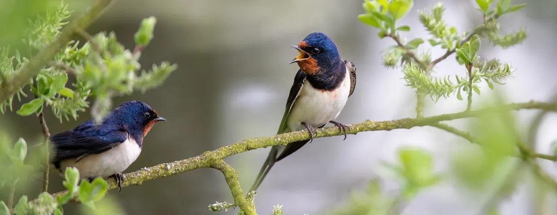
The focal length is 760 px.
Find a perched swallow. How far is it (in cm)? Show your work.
Location: (312, 95)
Edge pixels: (253, 190), (336, 45)
Size in the image = sqrt((336 - 253)^2 + (190 - 45)^2) = 167 px
Real size ≈ 15.3 cm
Depth = focal length * real size / size in the image = 760 * 15.3 / 167 = 69.6 cm
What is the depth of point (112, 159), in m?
0.582
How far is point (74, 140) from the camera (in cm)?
58.9
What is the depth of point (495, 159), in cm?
28.5
